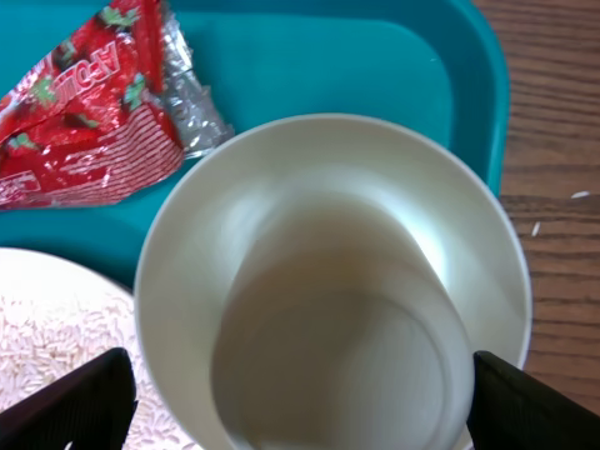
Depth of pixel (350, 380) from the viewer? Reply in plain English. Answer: Looking through the camera, pixel (350, 380) is about 8.4 cm away.
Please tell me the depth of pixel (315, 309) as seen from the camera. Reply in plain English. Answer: The range from the camera to pixel (315, 309) is 8.4 cm.
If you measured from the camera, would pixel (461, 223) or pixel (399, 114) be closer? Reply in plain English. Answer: Of pixel (461, 223) and pixel (399, 114), the one in front from the camera's view is pixel (461, 223).
